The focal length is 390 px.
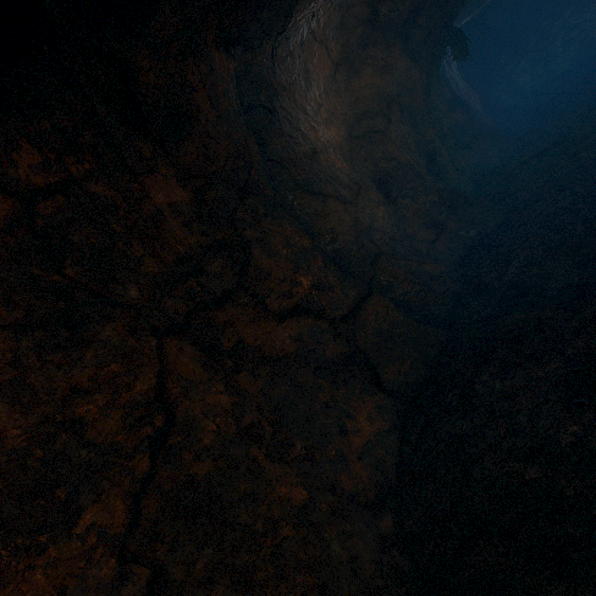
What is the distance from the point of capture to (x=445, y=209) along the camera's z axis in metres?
8.08

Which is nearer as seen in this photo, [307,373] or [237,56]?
[307,373]

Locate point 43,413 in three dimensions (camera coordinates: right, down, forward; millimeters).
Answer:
(-1790, 812, 2658)

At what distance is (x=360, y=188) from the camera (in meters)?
6.74

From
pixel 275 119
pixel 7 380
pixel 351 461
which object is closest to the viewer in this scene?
pixel 7 380

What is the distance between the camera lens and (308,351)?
14.5 feet

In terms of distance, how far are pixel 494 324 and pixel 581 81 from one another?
15538mm

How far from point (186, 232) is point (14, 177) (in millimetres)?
1571

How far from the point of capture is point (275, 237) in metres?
4.76

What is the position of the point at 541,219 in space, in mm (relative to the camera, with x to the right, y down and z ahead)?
(4206, -1359, 6982)

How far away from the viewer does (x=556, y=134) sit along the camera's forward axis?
11342 millimetres

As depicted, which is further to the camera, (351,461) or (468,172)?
(468,172)

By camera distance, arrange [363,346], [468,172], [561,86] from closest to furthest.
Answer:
1. [363,346]
2. [468,172]
3. [561,86]

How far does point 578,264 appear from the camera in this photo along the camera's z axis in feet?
15.9

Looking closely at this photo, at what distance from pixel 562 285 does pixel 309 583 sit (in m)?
4.33

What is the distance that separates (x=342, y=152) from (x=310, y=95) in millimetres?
1190

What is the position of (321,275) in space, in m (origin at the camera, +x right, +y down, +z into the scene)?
(0.30, -0.29, 5.02)

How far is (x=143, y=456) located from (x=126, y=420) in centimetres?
30

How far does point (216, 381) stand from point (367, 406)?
178cm

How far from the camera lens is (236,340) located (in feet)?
12.9

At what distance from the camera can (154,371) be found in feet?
10.2

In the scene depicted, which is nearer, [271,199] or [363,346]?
[363,346]

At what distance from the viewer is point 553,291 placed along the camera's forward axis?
4.87 meters
